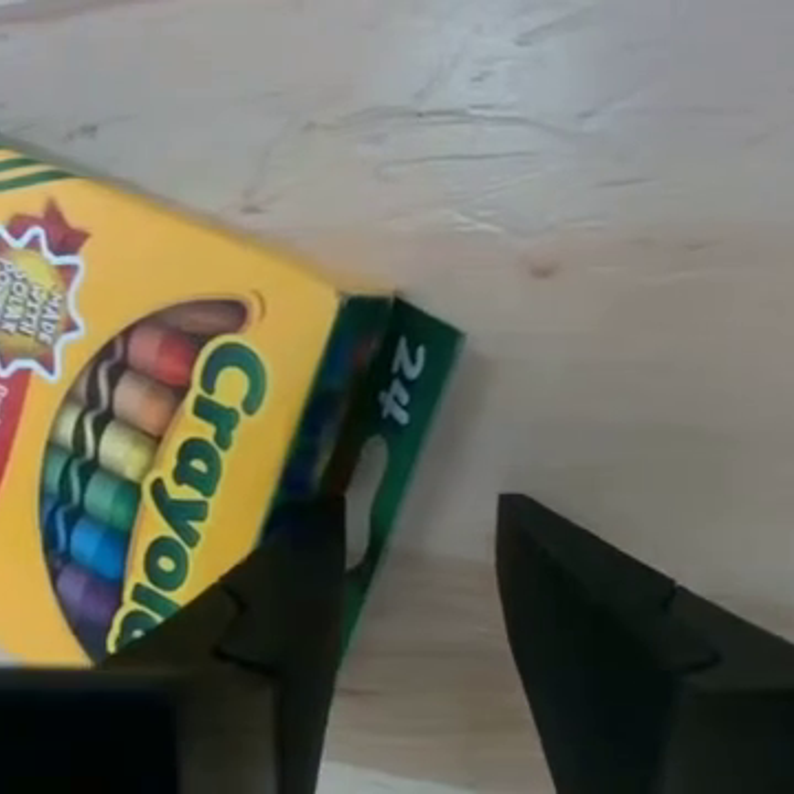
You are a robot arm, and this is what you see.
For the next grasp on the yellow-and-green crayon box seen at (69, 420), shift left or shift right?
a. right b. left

b.

